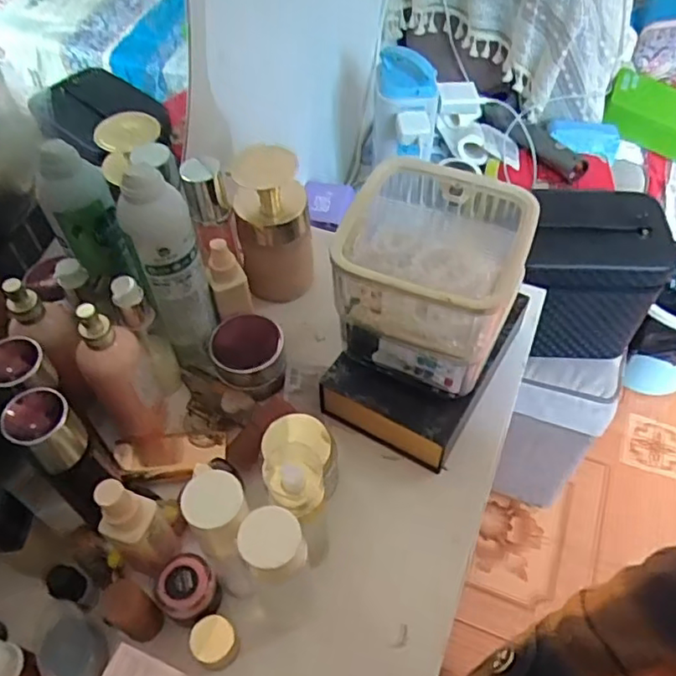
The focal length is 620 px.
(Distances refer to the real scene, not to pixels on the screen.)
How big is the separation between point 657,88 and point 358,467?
1098 millimetres

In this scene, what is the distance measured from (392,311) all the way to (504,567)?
94.5 cm

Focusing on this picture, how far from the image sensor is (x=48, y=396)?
1.394ft

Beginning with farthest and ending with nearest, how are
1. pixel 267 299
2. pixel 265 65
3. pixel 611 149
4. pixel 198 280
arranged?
1. pixel 265 65
2. pixel 611 149
3. pixel 267 299
4. pixel 198 280

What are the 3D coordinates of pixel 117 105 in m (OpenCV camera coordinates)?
(-0.365, -0.384, 1.018)

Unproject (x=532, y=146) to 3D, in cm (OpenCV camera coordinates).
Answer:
(36.8, -36.4, 117.1)

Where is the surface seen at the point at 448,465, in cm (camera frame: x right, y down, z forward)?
(10.7, 12.3, 59.7)

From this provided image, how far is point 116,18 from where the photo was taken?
1600 mm

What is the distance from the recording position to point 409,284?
0.45m

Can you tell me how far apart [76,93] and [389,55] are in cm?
51.8

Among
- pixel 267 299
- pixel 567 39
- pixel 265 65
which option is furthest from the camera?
pixel 265 65

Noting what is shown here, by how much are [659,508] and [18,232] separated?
1314mm

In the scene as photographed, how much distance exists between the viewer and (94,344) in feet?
1.65

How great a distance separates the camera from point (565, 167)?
116.9 cm

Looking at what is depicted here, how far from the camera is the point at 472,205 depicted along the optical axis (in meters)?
0.52

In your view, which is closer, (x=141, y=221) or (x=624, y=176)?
(x=141, y=221)

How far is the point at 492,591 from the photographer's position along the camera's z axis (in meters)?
1.23

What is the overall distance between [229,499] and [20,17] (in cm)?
172.7

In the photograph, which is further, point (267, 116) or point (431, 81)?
point (267, 116)

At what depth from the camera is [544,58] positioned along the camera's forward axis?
1.11 m

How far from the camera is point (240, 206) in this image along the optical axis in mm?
625

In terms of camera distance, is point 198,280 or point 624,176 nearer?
point 198,280

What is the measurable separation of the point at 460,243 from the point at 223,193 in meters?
0.26
